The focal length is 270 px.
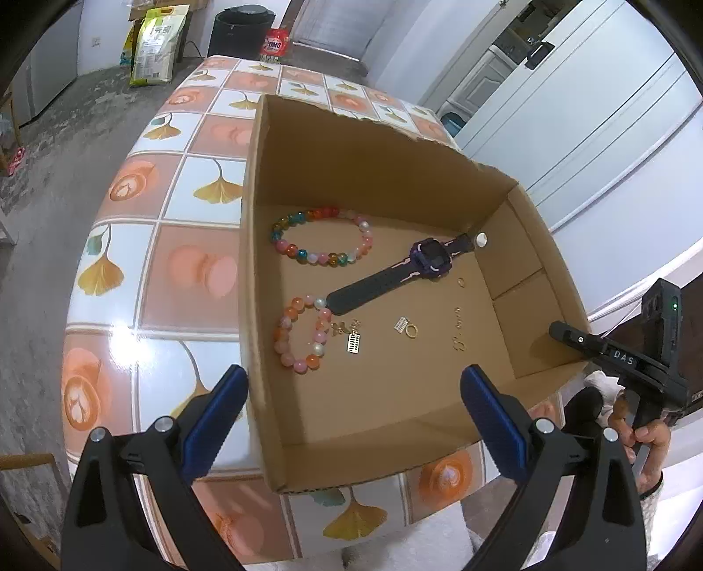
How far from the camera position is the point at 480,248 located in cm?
32.6

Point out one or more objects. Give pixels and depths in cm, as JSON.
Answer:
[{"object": "watch", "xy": [398, 274], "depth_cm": 26.0}]

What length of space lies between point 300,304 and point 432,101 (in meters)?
1.806

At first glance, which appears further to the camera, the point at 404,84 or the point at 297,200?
the point at 404,84

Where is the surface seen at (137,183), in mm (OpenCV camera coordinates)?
(-204, -107, 179)

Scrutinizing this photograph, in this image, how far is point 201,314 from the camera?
0.171 m

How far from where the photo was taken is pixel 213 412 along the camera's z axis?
7.5 cm

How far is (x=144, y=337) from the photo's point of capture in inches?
5.66

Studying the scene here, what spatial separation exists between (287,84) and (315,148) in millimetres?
326

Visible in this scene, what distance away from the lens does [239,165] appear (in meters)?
0.242

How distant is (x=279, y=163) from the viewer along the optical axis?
0.199 meters

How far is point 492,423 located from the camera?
0.077m

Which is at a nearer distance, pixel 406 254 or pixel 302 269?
pixel 302 269

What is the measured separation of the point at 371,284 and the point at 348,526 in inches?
8.12

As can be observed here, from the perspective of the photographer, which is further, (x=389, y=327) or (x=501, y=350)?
(x=501, y=350)

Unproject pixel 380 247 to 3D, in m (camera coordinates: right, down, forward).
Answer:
(0.029, -0.048, 0.269)

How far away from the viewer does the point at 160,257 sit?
0.558 feet

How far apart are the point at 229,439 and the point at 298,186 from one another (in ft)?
0.690
